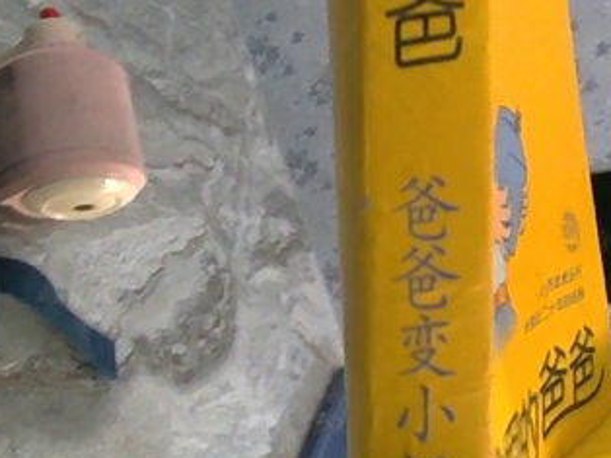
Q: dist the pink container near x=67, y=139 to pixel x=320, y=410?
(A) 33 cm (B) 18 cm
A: A
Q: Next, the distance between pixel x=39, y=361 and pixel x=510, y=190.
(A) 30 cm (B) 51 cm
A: A
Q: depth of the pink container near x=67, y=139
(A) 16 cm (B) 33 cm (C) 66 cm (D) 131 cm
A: B
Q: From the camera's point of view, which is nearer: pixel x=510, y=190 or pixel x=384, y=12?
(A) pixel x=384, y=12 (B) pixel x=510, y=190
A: A
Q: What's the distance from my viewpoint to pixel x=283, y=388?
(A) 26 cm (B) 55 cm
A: B
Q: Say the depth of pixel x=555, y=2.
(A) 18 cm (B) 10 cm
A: A
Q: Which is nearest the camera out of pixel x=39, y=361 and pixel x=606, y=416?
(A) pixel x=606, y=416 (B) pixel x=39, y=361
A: A
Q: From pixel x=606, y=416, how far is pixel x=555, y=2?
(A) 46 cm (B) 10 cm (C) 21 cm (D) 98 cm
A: B
